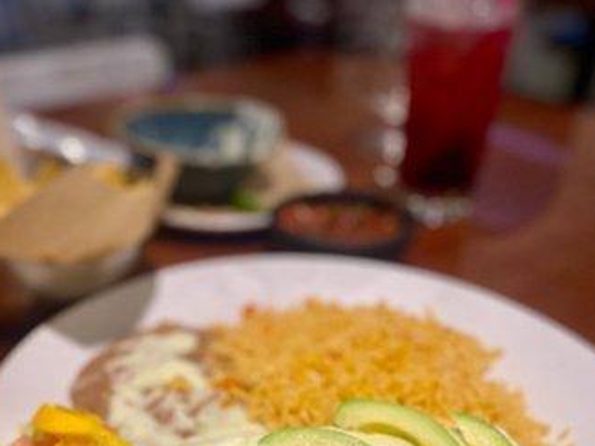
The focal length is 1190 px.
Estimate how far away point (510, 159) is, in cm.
84.9
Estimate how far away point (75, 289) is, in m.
0.614
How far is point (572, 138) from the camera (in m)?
0.876
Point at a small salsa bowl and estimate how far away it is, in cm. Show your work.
Position in the image: (344, 223)
Endpoints: (272, 222), (415, 227)
Span in pixels = sqrt((415 - 272)^2 + (227 - 222)^2) = 143 px
Real span: about 8.2 cm
Distance = focal length * real span / span in pixels = 1190 * 8.2 / 143 = 68.2 cm
